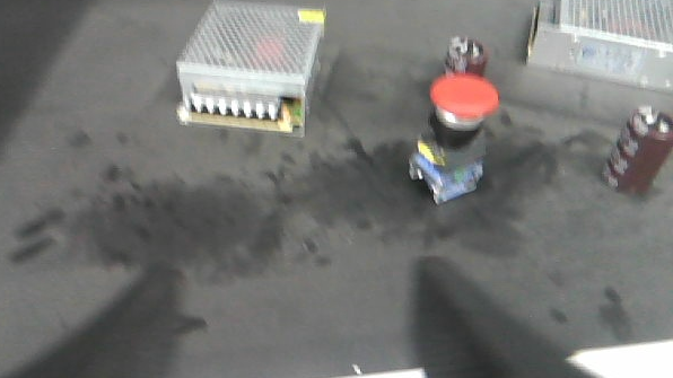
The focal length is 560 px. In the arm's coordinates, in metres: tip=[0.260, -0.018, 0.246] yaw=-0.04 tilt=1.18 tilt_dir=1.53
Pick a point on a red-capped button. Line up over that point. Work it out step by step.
Red-capped button: at (468, 96)
Where the gripper would land: below the picture
Offset right in the picture: about 0.103 m
Offset up in the picture: about 0.193 m
Picture right, in the arm's axes = (cos(yaw), sin(yaw)) = (cos(-0.04), sin(-0.04)) = (0.999, -0.040)
Picture up, in the arm's axes = (-sin(yaw), cos(yaw)) = (0.040, 0.999)
Move = offset right * picture right + offset up * picture up = 0.103 * (0.999, -0.040) + 0.193 * (0.040, 0.999) = (0.111, 0.189) m
Goal = tip + move = (0.260, -0.018) + (0.111, 0.189) = (0.371, 0.171) m
Length of the move = sqrt(0.111^2 + 0.189^2) = 0.219 m
Lined up to begin with (within 0.02 m)? 0.219 >= 0.02, so no
